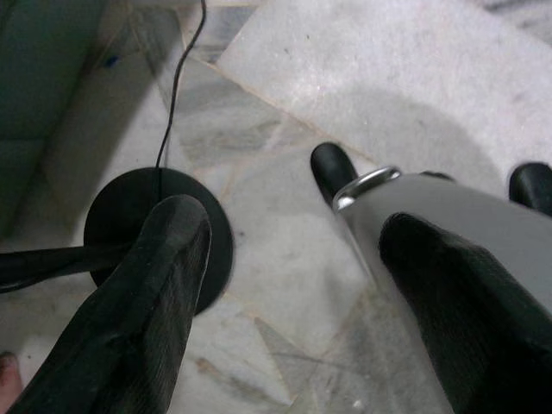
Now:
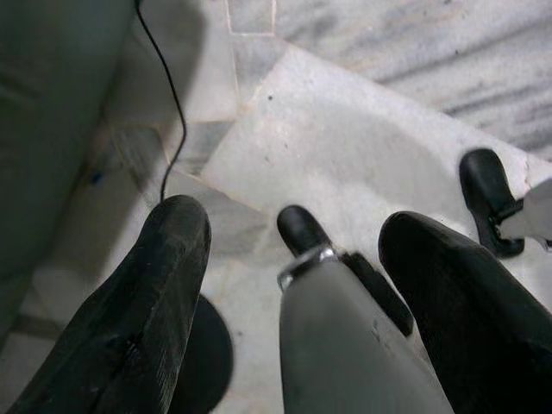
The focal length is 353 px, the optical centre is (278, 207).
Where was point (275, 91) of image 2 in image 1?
out of view
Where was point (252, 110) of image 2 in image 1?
out of view
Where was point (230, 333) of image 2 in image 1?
[232, 232]
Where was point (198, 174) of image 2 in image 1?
[214, 62]
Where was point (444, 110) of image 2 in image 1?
[484, 6]
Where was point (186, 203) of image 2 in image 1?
on the gripper
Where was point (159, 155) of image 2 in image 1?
[176, 39]
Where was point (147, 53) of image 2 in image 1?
out of view
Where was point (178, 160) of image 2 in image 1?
[194, 47]
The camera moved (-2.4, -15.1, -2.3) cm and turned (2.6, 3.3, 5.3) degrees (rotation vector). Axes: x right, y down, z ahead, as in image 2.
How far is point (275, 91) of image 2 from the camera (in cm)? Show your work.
Match in image 1: out of view, so can't triangulate
Depth: about 61.2 cm
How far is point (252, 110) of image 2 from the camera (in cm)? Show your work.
Match in image 1: out of view, so can't triangulate
Depth: about 61.7 cm
